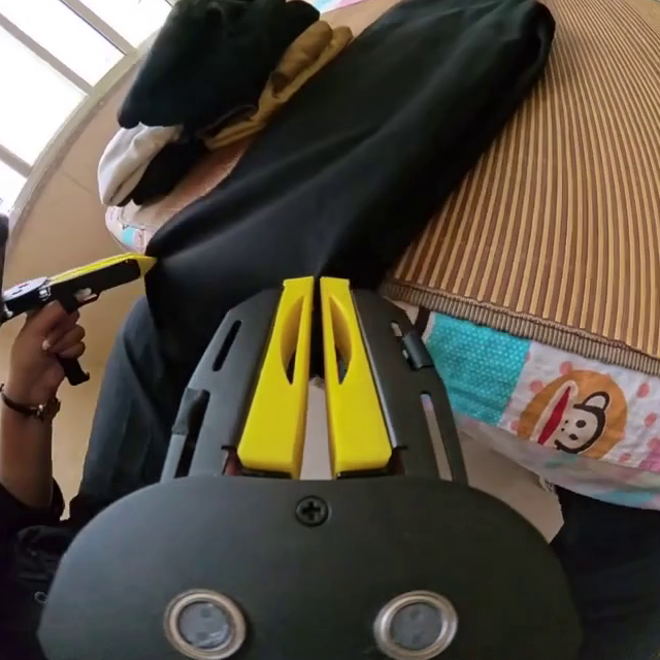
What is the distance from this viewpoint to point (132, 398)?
0.276 metres

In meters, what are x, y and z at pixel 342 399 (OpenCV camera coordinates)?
(0.003, 0.018, 0.075)

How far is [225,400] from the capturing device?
7.2cm

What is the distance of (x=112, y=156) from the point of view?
0.393 m

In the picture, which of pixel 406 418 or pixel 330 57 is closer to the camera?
pixel 406 418

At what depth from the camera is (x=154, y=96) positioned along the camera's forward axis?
0.277m

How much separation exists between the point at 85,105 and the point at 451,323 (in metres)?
1.658

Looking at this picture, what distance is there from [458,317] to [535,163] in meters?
0.136

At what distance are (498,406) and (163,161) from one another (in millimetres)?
605

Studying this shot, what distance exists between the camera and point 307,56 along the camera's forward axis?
1.070 ft

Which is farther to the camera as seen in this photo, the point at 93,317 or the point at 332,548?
the point at 93,317

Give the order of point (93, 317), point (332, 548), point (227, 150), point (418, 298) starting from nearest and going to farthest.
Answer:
point (332, 548), point (418, 298), point (227, 150), point (93, 317)

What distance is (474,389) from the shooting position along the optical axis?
0.161 metres

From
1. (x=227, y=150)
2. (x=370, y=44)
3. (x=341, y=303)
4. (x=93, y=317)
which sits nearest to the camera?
(x=341, y=303)

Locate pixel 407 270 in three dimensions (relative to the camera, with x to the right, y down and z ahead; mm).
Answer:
(52, -38, 185)

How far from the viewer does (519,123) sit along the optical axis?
0.174 meters

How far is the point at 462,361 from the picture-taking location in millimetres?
163

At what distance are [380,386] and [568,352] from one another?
12.7 cm

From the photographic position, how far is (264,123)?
1.175 feet

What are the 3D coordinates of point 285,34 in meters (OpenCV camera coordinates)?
(-0.063, -0.448, 0.290)

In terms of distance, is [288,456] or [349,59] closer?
[288,456]

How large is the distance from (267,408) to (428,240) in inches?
6.35

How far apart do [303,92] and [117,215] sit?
2.016 feet
